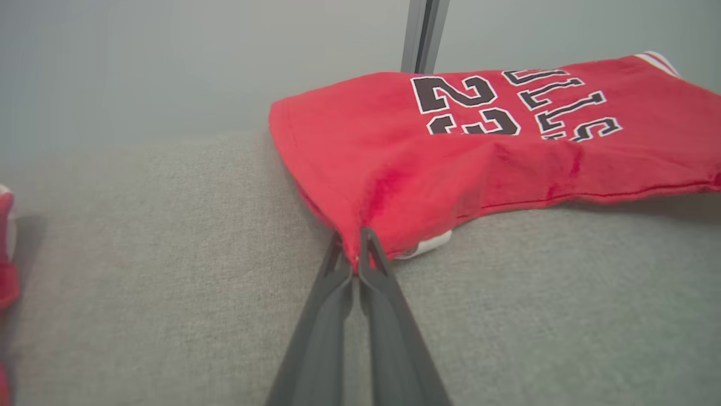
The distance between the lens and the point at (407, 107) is 228 mm.
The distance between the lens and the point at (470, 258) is 148 mm.
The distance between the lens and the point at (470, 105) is 241 mm.
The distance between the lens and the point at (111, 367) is 107 mm.
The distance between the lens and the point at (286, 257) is 145 mm.
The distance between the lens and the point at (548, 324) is 124 mm.
